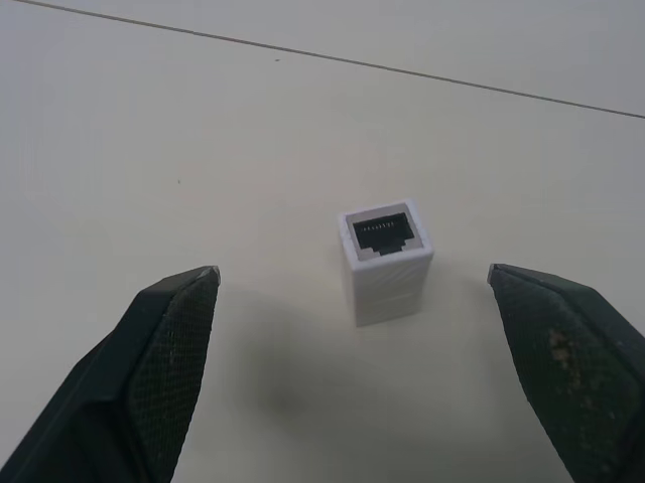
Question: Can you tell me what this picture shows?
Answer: A small white block with a black socket in its top stands on a pale surface, between two dark gripper fingers.

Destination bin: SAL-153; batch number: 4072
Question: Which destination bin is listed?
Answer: The destination bin is SAL-153.

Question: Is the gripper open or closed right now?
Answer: Open

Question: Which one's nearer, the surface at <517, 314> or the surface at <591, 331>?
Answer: the surface at <591, 331>

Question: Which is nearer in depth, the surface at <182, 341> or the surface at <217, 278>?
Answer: the surface at <182, 341>

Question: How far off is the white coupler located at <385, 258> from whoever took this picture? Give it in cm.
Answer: ~9.8 cm

